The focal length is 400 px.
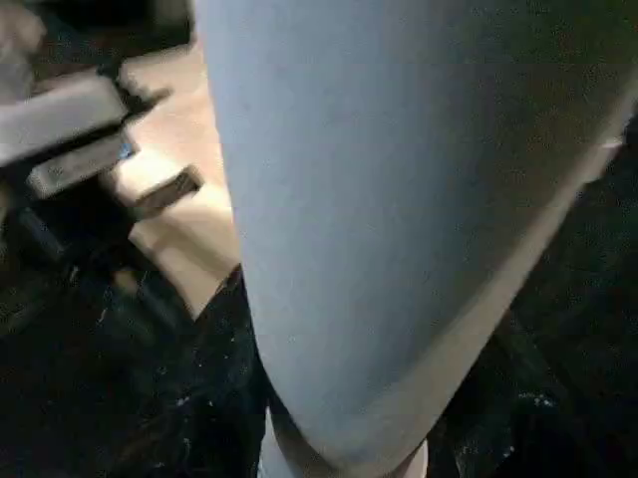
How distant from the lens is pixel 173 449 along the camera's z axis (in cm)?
5.6

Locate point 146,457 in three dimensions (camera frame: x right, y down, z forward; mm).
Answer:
(-25, 31, 55)

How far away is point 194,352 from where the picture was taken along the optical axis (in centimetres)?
6.8

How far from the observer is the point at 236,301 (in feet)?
0.256

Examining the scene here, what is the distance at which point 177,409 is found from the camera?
59mm

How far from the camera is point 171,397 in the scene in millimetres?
61

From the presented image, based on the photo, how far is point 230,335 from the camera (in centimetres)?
7.2

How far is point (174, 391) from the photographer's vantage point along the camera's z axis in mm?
62

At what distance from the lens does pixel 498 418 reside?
0.067 metres
